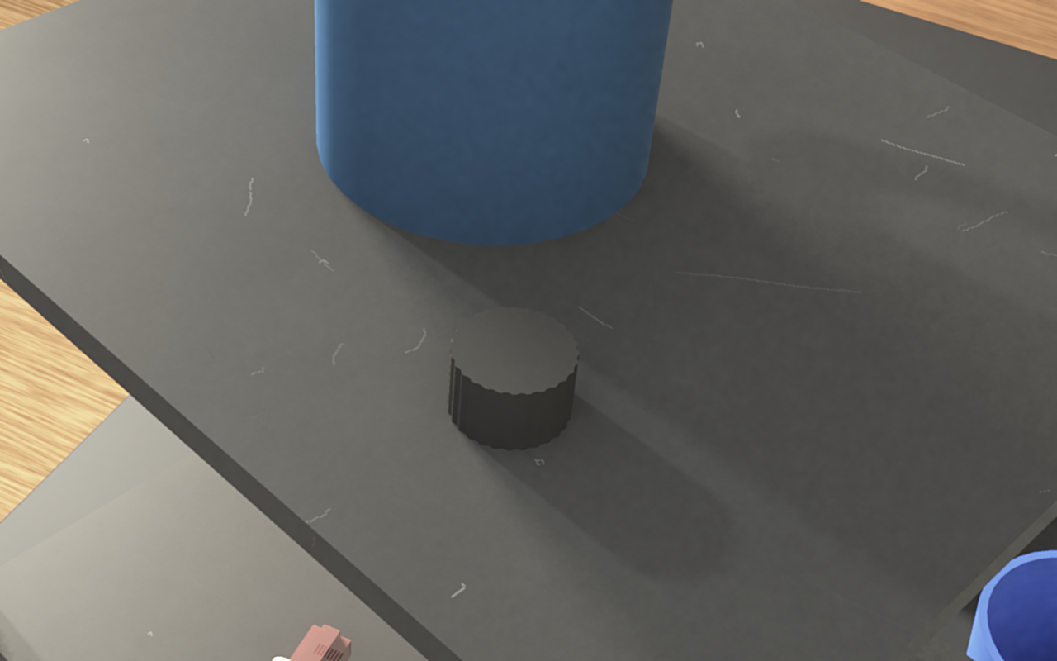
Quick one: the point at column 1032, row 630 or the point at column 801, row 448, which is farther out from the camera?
the point at column 1032, row 630
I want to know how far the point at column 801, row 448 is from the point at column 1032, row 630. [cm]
35.8 cm
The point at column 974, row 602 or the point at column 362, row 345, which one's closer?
the point at column 362, row 345
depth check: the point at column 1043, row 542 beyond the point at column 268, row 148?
yes
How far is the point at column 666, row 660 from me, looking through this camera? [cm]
24.8 cm
